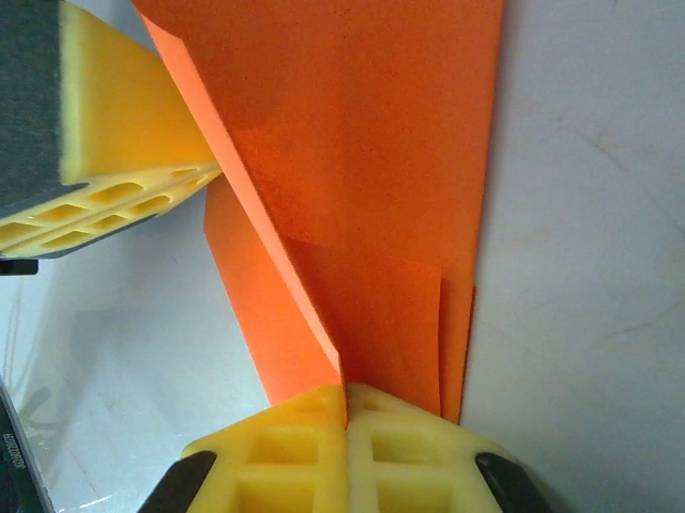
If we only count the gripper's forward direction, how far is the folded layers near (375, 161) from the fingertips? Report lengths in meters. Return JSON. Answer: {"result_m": 0.020}
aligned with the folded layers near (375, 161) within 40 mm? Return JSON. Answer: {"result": false}
